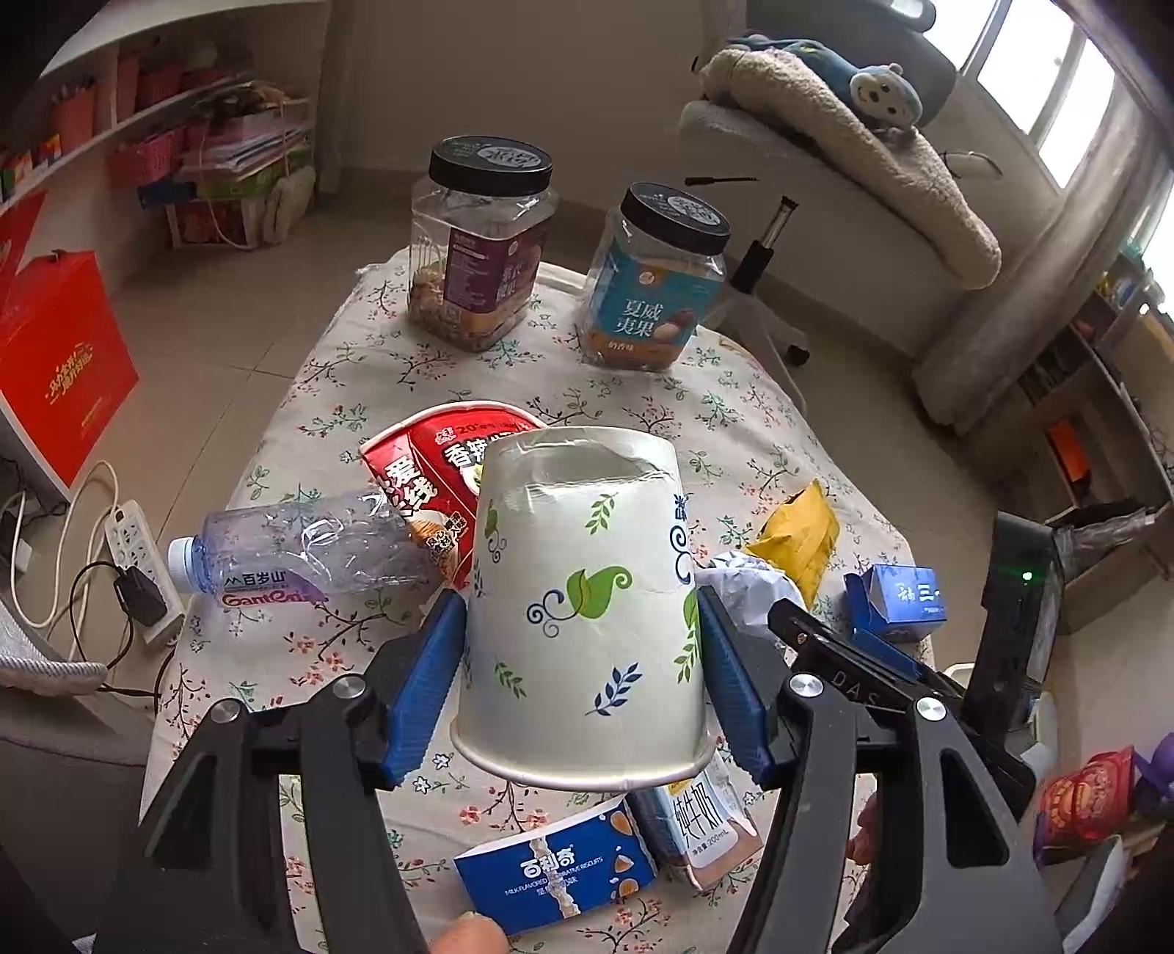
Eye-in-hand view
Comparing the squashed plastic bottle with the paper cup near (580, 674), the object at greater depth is the squashed plastic bottle.
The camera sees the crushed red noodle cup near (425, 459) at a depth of 22.2 cm.
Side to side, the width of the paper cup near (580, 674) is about 5.3 cm.
